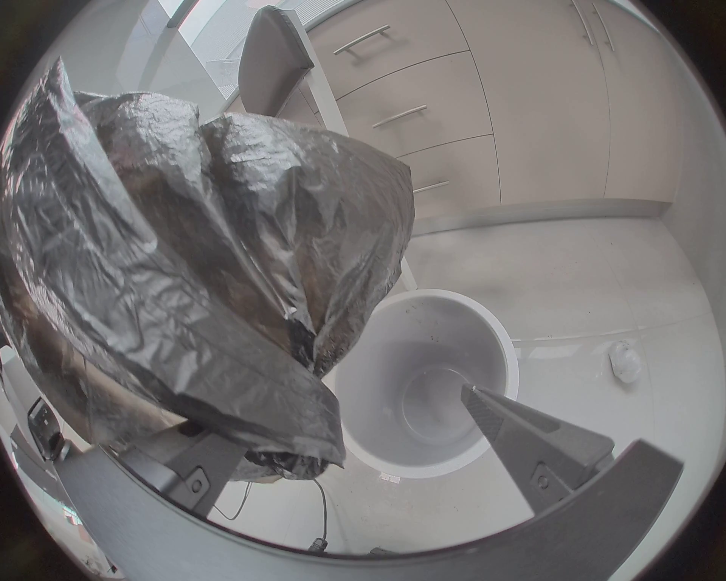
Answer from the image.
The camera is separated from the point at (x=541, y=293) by 0.396 m.
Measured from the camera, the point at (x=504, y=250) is 0.531 m away.
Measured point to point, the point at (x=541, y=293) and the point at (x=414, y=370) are 0.385 m apart.
